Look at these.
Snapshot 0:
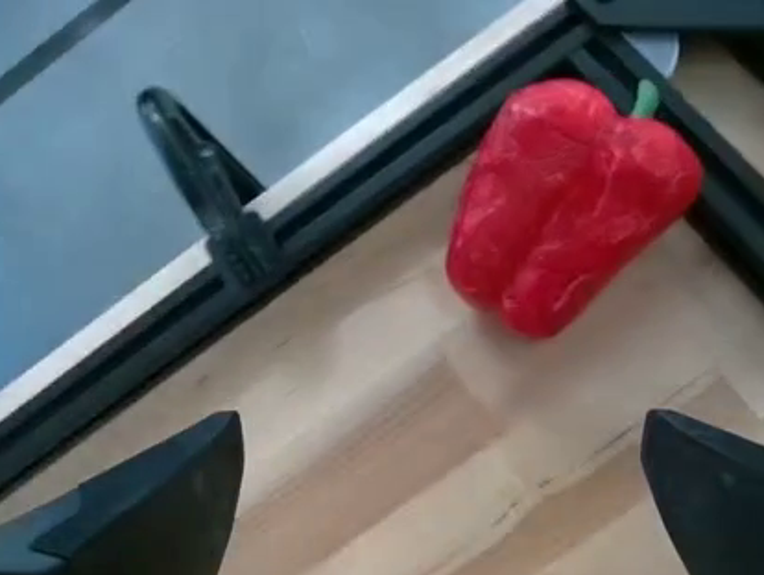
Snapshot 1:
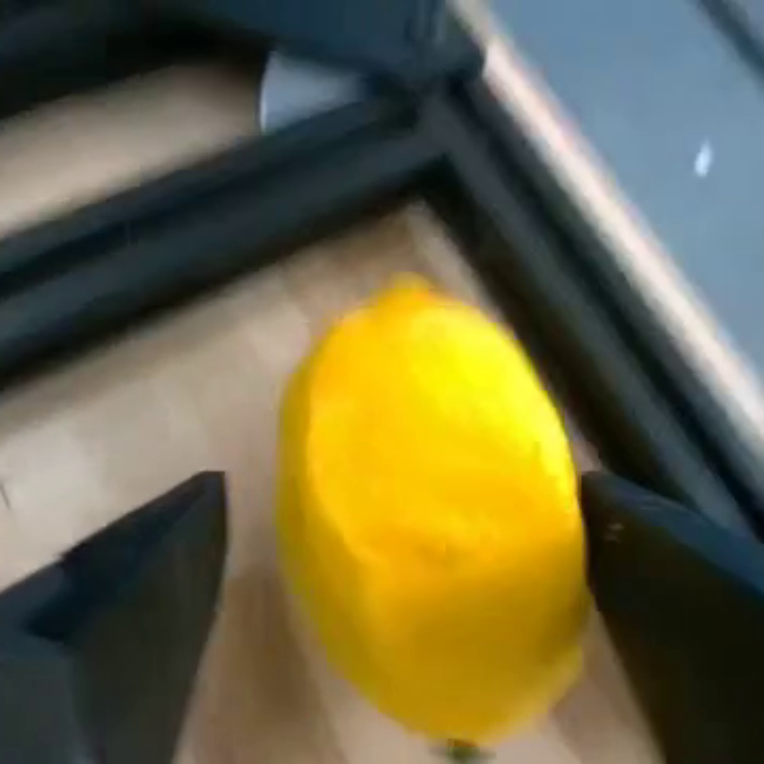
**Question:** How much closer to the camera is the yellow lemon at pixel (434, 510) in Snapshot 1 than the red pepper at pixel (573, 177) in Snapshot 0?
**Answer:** 8.9 centimetres.

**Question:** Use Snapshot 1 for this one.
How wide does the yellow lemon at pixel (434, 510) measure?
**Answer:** ~4.3 centimetres.

